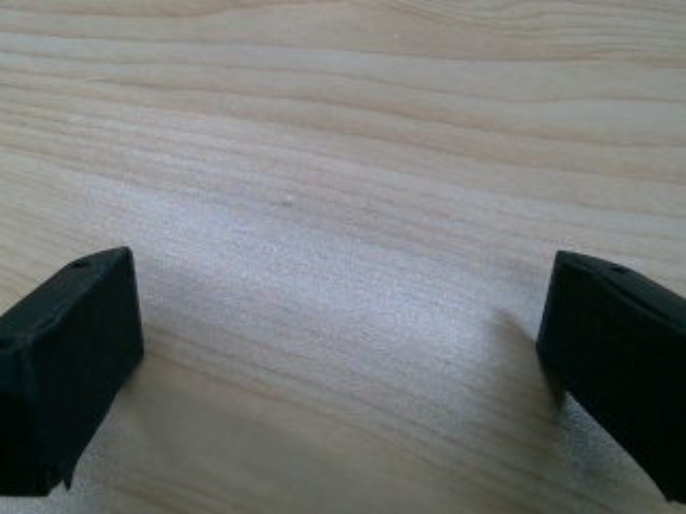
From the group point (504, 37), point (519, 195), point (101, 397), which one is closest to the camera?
point (101, 397)

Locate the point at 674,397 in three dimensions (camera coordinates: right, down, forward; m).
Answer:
(0.044, 0.019, 0.067)

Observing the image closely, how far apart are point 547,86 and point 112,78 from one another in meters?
0.126

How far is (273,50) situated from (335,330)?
8.9cm

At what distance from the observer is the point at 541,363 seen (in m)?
0.103

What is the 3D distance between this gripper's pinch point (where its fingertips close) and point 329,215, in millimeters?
17

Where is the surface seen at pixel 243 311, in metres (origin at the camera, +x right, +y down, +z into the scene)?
(-0.022, 0.012, 0.102)

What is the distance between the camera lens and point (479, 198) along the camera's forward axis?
121 mm

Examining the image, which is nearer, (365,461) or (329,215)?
(365,461)

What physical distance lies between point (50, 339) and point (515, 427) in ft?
0.281

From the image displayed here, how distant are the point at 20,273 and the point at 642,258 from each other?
0.146 m

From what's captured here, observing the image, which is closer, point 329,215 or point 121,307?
point 121,307

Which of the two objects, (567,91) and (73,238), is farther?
(567,91)

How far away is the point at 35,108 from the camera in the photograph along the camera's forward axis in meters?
0.122

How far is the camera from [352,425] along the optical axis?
0.094 meters

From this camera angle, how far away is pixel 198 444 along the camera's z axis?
89mm

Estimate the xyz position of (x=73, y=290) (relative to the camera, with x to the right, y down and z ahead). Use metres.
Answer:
(-0.041, 0.005, 0.067)

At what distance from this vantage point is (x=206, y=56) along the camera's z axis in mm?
136

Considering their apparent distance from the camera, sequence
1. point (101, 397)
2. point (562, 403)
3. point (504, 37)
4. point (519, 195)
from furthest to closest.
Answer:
point (504, 37), point (519, 195), point (562, 403), point (101, 397)

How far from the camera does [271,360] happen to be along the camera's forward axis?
9.8cm

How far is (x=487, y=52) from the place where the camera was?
0.145 m

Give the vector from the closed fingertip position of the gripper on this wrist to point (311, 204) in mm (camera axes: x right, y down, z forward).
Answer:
(-6, -19, 3)

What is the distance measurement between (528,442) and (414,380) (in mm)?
25

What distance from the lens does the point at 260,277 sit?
10.6cm

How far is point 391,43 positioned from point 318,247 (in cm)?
7.4

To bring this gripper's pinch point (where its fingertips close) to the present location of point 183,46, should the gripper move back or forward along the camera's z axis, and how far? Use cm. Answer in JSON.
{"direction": "forward", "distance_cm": 2.4}

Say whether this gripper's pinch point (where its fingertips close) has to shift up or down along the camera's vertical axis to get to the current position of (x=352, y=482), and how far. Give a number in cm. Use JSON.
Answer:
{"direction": "down", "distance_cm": 3.7}
